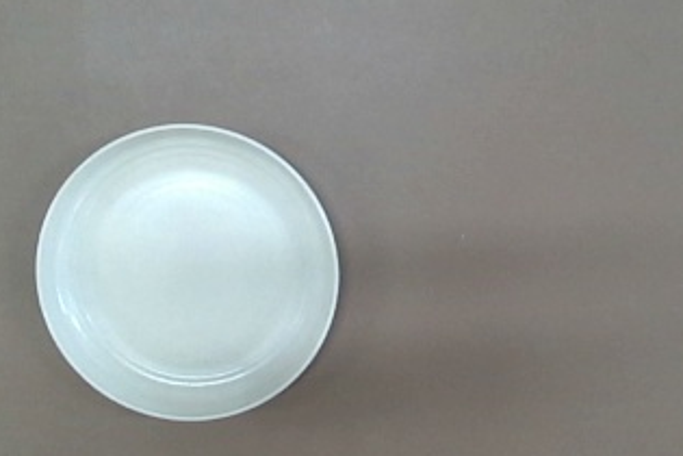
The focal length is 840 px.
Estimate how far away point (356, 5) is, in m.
0.548
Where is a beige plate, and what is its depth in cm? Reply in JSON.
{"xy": [189, 272], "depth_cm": 57.1}
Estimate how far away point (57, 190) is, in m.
0.564
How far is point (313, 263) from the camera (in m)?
0.563
